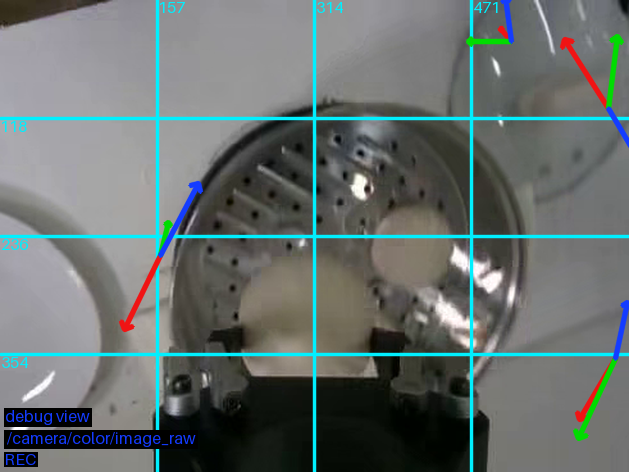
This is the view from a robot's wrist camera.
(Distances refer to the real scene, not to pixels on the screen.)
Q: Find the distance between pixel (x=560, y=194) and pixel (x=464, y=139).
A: roughly 382 millimetres
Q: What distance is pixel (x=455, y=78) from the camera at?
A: roughly 532 millimetres
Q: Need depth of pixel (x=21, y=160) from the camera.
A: roughly 424 millimetres
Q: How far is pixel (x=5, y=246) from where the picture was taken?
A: roughly 434 millimetres
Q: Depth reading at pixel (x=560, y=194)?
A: roughly 619 millimetres
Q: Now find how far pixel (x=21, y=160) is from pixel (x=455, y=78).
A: roughly 511 millimetres
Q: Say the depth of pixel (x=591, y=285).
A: roughly 692 millimetres
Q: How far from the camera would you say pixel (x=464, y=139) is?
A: roughly 321 millimetres
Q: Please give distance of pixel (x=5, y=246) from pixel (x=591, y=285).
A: roughly 820 millimetres
